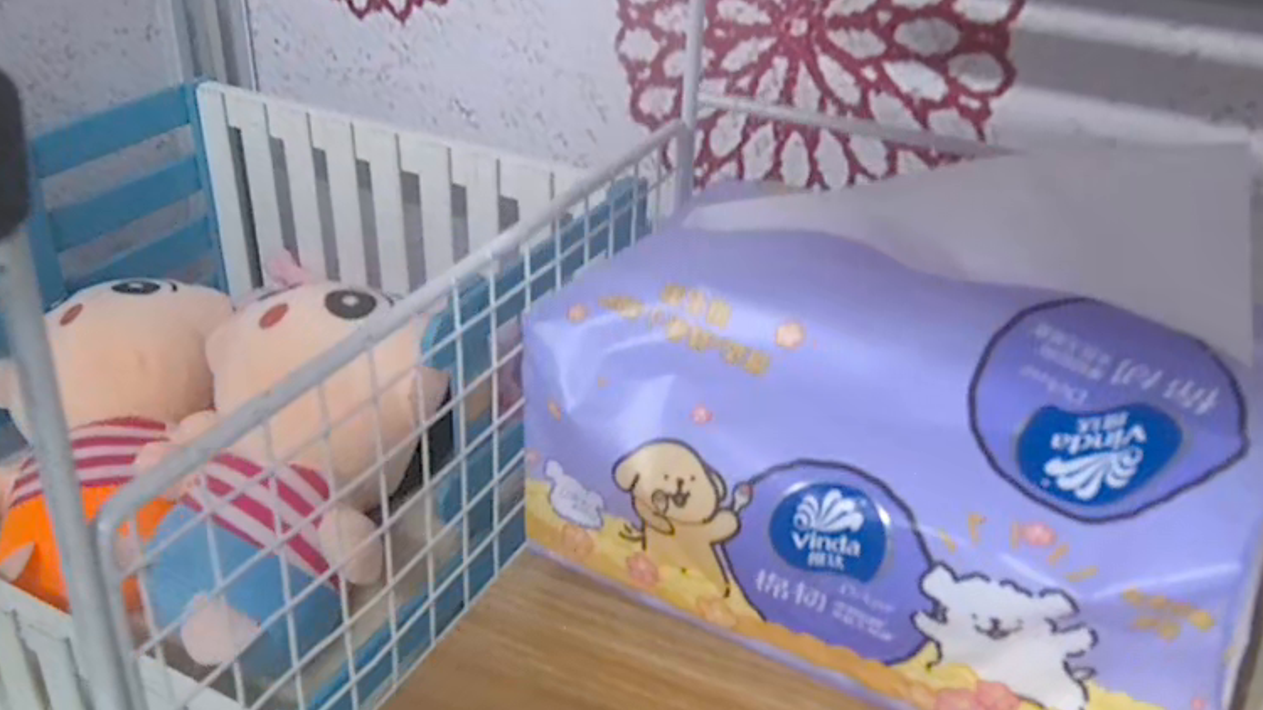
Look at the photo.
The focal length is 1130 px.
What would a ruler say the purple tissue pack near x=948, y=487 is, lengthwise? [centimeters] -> 13.4 cm.
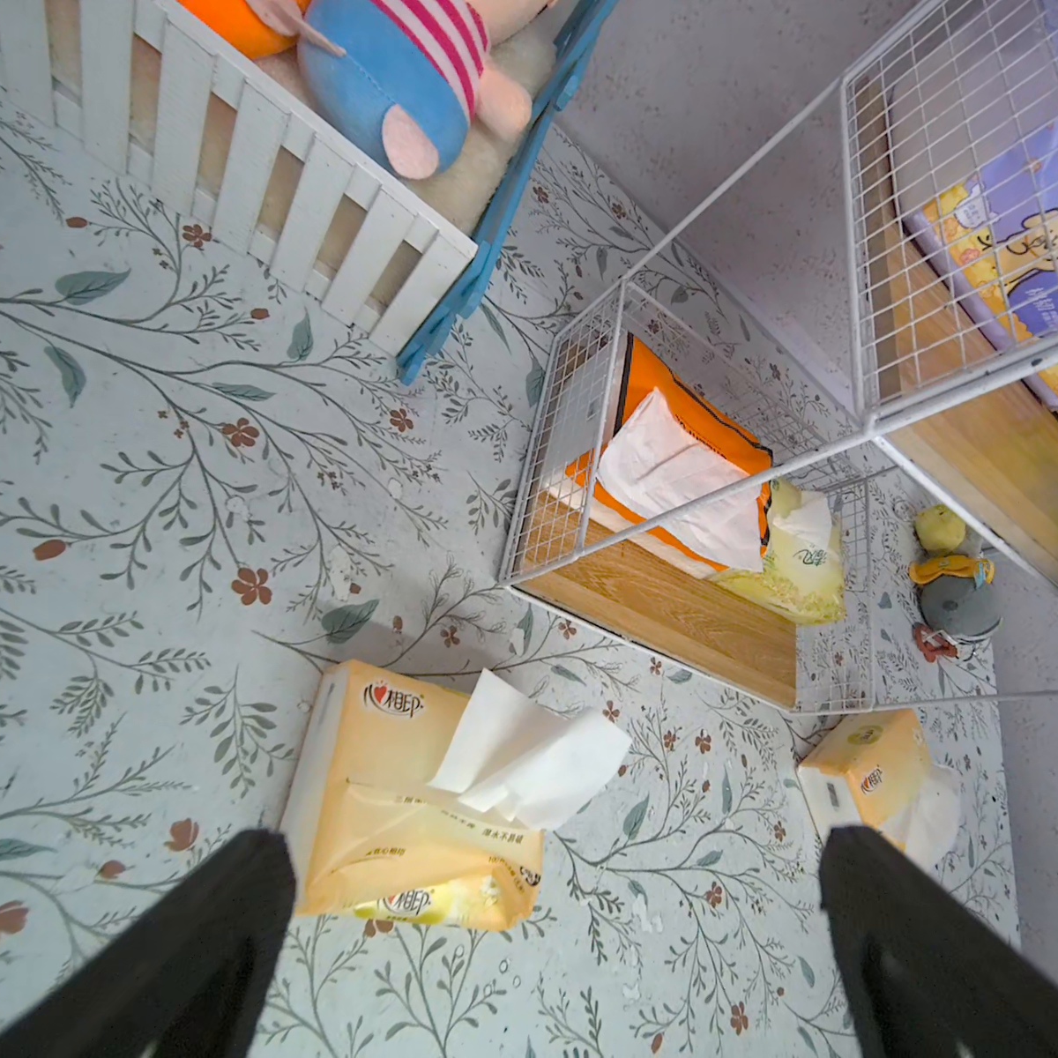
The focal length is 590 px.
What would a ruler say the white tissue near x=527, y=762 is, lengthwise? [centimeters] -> 7.0 cm.
